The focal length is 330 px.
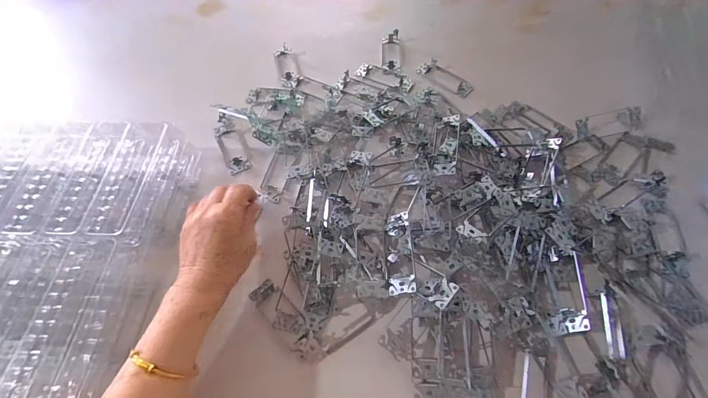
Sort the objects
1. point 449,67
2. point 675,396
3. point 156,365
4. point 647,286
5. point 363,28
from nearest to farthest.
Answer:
point 156,365, point 675,396, point 647,286, point 449,67, point 363,28

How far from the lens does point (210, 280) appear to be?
13.86 inches

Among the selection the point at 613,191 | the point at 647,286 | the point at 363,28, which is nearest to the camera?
the point at 647,286

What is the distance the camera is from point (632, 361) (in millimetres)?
376

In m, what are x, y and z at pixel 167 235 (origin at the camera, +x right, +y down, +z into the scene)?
(-0.246, 0.048, 0.441)

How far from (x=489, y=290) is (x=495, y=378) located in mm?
92

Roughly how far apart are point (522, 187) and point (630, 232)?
0.142 metres

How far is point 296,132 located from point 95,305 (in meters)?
0.335

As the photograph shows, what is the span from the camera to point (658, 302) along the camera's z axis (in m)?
0.403

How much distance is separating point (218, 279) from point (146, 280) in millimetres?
126

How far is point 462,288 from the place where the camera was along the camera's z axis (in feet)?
1.266

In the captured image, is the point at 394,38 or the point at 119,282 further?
the point at 394,38

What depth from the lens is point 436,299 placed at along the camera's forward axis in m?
0.376

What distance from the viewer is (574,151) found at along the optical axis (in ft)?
1.724

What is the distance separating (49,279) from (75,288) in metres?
0.035

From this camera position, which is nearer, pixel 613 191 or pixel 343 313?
pixel 343 313

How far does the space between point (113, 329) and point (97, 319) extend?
30mm

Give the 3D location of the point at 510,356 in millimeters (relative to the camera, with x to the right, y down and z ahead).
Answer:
(178, 179, 381)

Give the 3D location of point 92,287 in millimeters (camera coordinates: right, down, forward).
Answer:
(-293, 100, 375)

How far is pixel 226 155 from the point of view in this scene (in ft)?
1.764

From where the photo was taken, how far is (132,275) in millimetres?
395

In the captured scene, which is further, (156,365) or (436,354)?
(436,354)

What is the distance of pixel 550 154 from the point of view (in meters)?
0.479
